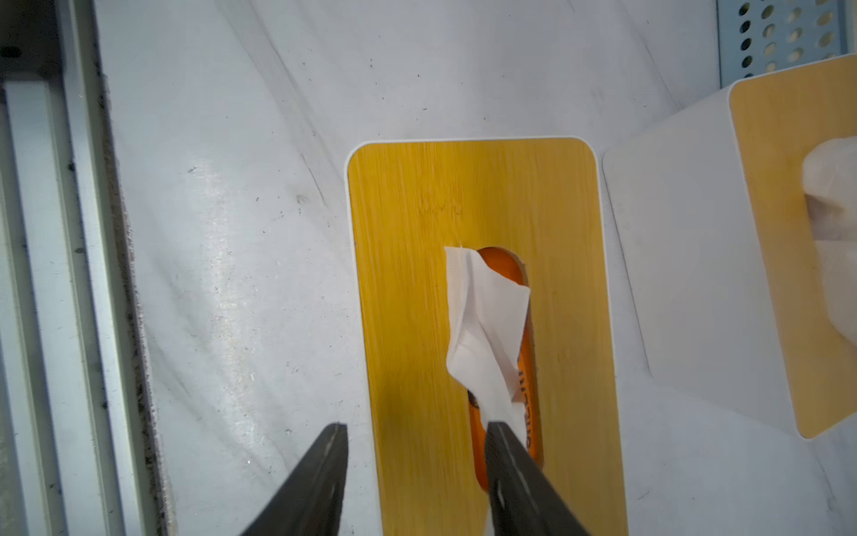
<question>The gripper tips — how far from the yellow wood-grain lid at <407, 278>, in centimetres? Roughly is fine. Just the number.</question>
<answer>6</answer>
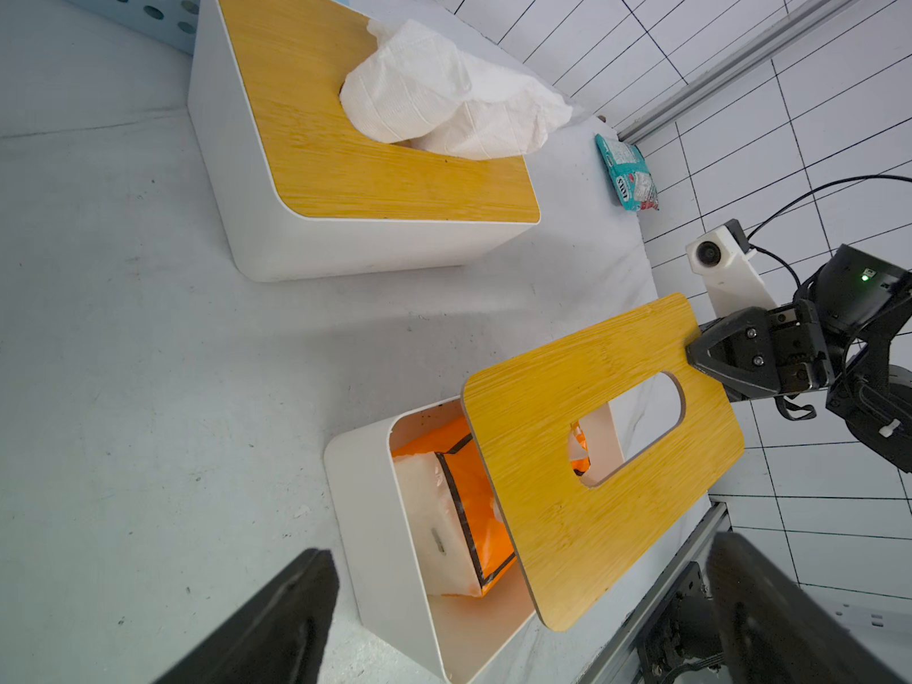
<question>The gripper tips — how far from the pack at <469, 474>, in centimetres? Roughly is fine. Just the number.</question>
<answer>14</answer>
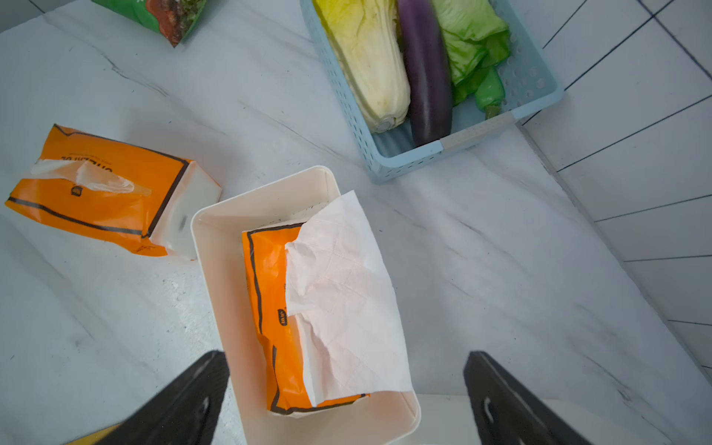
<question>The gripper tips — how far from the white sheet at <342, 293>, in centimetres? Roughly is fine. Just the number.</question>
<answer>10</answer>
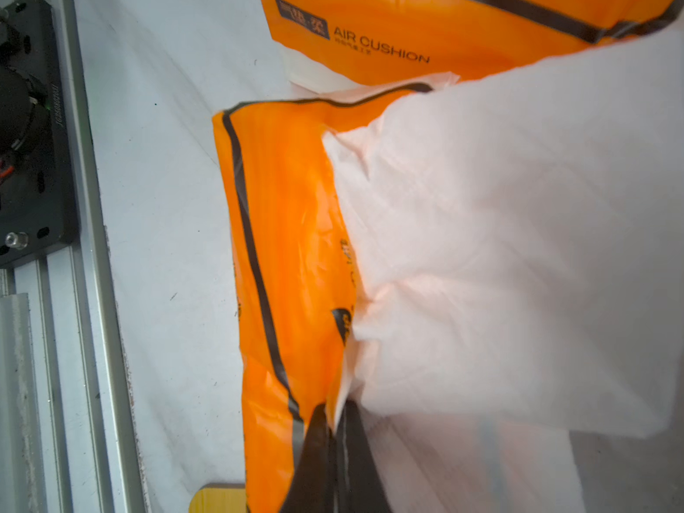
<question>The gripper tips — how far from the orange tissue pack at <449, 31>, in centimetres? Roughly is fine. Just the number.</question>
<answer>13</answer>
